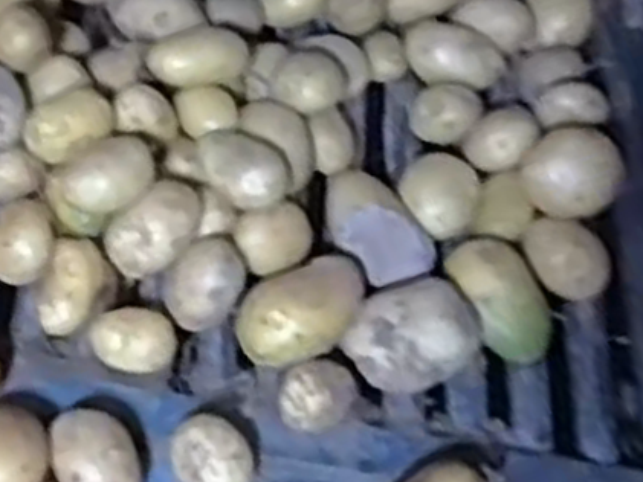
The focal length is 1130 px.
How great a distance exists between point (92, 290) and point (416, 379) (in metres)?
0.157

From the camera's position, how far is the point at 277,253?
0.568 m

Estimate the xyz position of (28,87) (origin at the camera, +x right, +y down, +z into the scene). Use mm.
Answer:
(-148, -78, 557)

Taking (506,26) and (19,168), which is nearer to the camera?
(19,168)

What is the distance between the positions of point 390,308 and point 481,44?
6.79 inches

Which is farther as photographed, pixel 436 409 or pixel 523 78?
pixel 523 78

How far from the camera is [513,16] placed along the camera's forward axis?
2.186 ft

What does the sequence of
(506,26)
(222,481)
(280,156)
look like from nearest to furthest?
(222,481)
(280,156)
(506,26)

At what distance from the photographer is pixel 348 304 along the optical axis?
55.7 centimetres

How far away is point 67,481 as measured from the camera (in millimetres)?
488

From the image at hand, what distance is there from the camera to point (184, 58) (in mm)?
578

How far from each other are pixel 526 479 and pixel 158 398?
17.7 centimetres

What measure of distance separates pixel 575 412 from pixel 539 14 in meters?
0.230

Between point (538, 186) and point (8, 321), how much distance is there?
27.5 cm

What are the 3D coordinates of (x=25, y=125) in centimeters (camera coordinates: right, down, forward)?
(-14.4, -5.6, 53.7)

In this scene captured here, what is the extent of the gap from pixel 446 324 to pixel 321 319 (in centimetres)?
6.0

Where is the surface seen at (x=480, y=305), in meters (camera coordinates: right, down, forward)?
(0.074, 0.030, 0.582)

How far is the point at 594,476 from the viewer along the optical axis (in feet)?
1.934

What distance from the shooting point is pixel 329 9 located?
65.7 centimetres

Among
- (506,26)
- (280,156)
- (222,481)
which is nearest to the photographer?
(222,481)

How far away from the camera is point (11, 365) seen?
0.531 meters

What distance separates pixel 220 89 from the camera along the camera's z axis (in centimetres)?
59.3

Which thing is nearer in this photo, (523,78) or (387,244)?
(387,244)
